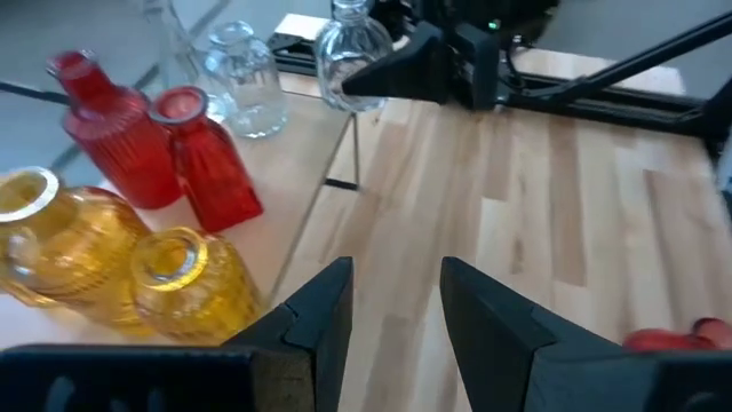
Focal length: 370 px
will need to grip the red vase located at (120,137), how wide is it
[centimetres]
5.7
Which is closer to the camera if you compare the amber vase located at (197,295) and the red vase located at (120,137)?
amber vase
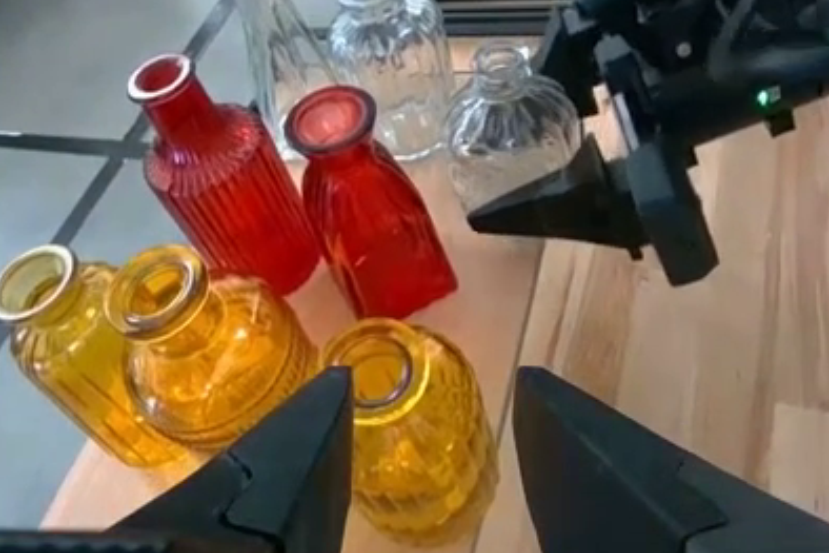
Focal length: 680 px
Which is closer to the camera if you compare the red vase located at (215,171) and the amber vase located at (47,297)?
amber vase
